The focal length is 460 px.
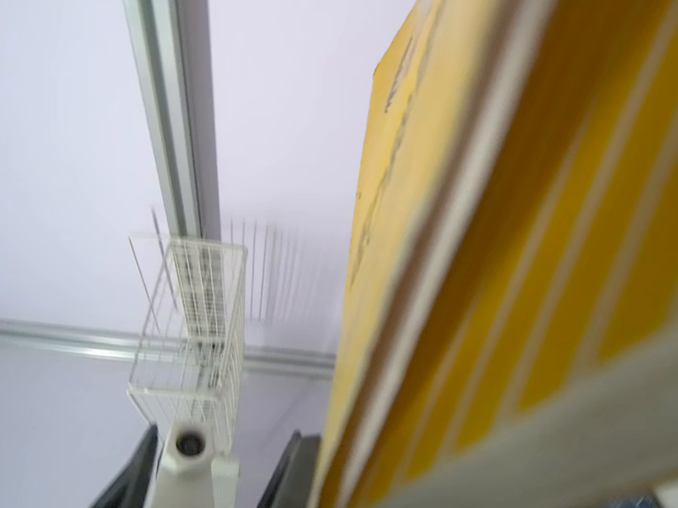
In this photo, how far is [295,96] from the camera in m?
0.371

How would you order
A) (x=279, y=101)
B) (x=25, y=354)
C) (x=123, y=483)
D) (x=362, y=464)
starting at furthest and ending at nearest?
(x=25, y=354), (x=279, y=101), (x=123, y=483), (x=362, y=464)

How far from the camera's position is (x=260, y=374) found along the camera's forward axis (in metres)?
0.855

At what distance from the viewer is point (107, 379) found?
803 millimetres

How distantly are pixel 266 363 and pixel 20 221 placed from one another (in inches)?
17.32

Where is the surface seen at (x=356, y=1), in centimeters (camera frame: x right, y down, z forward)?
(1.2, -16.3, 30.1)

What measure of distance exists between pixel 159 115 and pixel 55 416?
23.86 inches

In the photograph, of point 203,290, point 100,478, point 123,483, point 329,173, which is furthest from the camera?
point 100,478

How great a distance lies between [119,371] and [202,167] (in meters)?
0.505

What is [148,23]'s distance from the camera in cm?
29.2

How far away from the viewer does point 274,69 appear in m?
0.351

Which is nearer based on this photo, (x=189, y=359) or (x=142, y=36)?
(x=142, y=36)

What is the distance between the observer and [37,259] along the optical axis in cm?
61.5

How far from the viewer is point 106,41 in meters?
0.333

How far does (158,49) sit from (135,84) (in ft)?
0.213

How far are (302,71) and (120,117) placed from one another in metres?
0.168

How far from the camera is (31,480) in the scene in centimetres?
73.0

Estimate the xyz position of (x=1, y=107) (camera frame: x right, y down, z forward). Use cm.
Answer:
(-29.1, -12.0, 39.5)

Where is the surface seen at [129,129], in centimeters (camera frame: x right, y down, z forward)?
(-18.6, -10.6, 40.8)

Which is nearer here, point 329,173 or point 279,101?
point 279,101

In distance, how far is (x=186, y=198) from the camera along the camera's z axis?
1.475ft

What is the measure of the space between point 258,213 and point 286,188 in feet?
0.181

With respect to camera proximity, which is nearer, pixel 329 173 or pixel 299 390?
pixel 329 173
